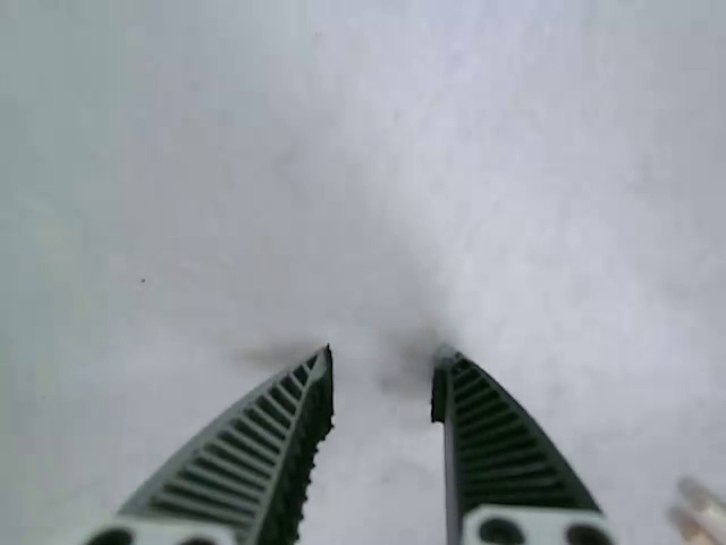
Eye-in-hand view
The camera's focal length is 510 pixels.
(1) What's the depth to the point at (719, 234)? Roughly is fine.
Solution: 117 mm
(2) In this image, which is closer: the point at (36, 98) or the point at (50, 441)?
Solution: the point at (36, 98)
(3) How far from the camera would you say the point at (159, 426) is? Roughly is fine.
Solution: 135 mm
(4) What is the true 3D distance from the point at (159, 426) to the point at (36, 98)? Roughly is fine.
Solution: 84 mm
(5) From the viewpoint of this shot, is the point at (524, 111) under 200 mm away?
Solution: yes
